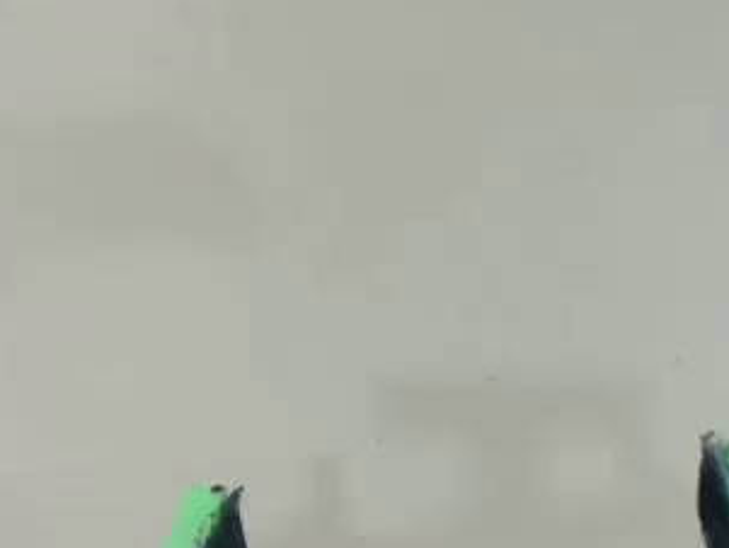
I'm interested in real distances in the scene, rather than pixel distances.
Give me the direct distance from the spot at 119,306 to the spot at 284,491. Use a full sentence. -> The vector from the spot at 119,306 to the spot at 284,491 has a length of 7.2 cm.
Give me the direct distance from the spot at 645,401 to the spot at 567,323. Use a full sentence. -> The vector from the spot at 645,401 to the spot at 567,323 has a length of 3.4 cm.
Give me the direct distance from the spot at 664,129 to the spot at 507,277. Use a full sentence. -> The vector from the spot at 664,129 to the spot at 507,277 has a length of 7.1 cm.
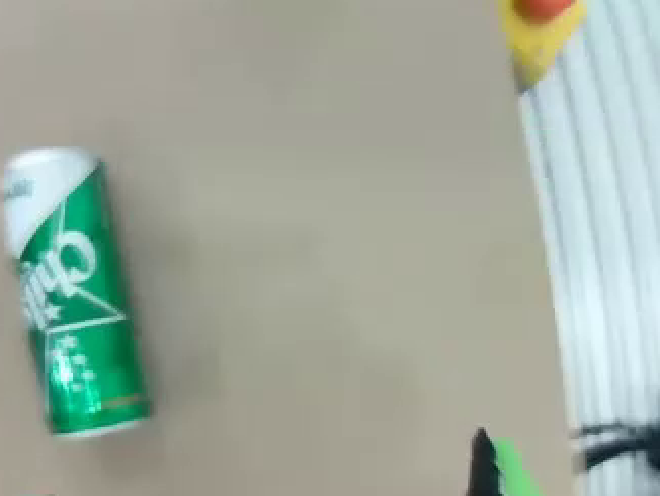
Give me the direct distance from the spot at 118,361 to the spot at 61,233. Use a full sentence. -> The vector from the spot at 118,361 to the spot at 61,233 has a length of 6.3 cm.
Give me the direct distance from the spot at 284,148 to the spot at 598,207. Use a full sentence. -> The vector from the spot at 284,148 to the spot at 598,207 has a length of 28.2 cm.
Give me the direct distance from the spot at 223,169 to the spot at 150,138. Use a full sentence. -> The vector from the spot at 223,169 to the spot at 150,138 has a length of 4.2 cm.
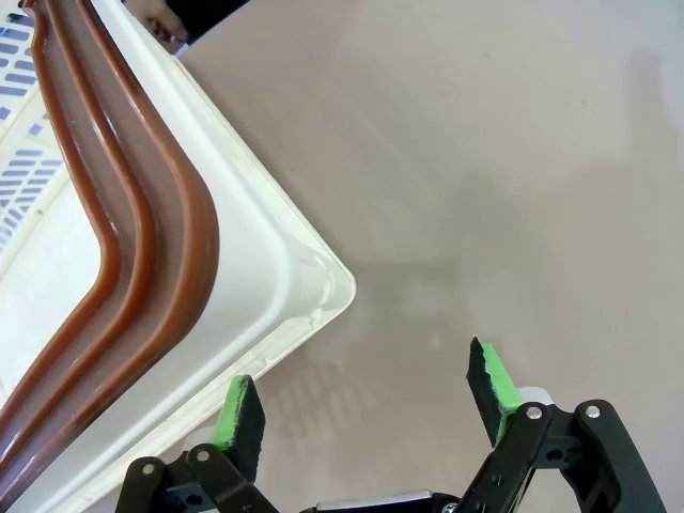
Give me the direct distance from the spot at 628,262 to the spot at 400,387. Use a full sentence. -> The vector from the spot at 628,262 to the spot at 400,387 has a length of 18.2 cm.
Give me the direct distance from the spot at 269,368 to the spot at 560,278. Use a full sentence. -> The vector from the spot at 269,368 to the spot at 560,278 has a length of 20.0 cm.
Give me the direct distance from the spot at 667,140 to the spot at 278,490. Use a full sentence. -> The vector from the spot at 667,140 to the spot at 278,490 has a length of 39.9 cm.
